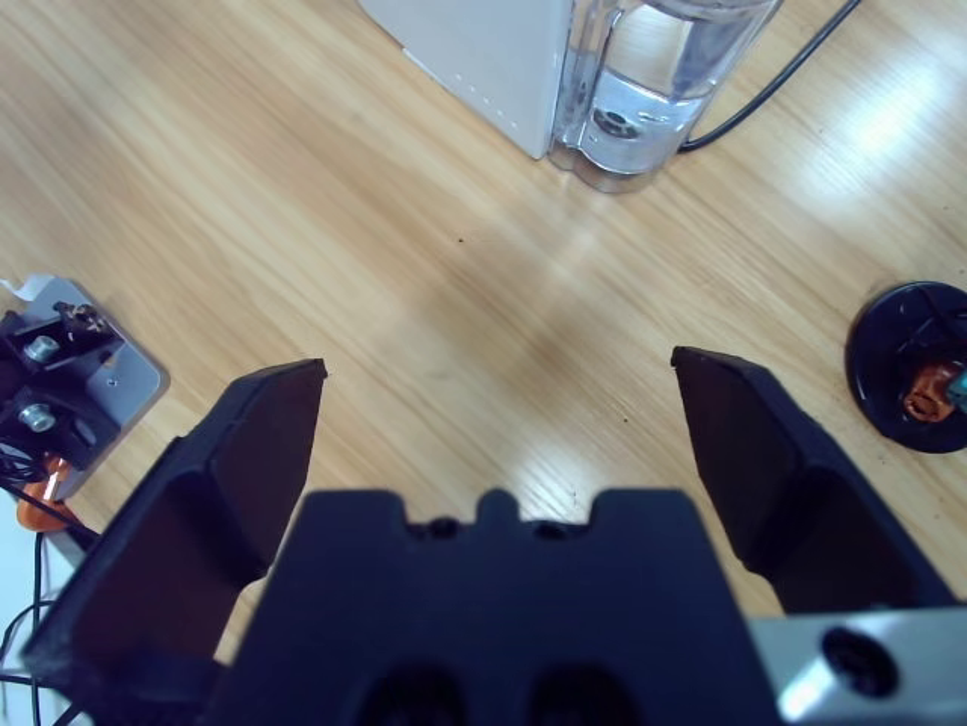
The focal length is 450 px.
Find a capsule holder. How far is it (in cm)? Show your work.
Pixel: (914, 368)
Edges: (905, 283), (905, 445)
Span in pixels = 445 - 283 = 162 px
Actual span ~ 10.4 cm
Depth = focal length * actual span / span in pixels = 450 * 10.4 / 162 = 28.9 cm
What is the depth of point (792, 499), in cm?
7.5
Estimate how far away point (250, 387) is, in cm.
9.1
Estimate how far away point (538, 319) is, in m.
0.295
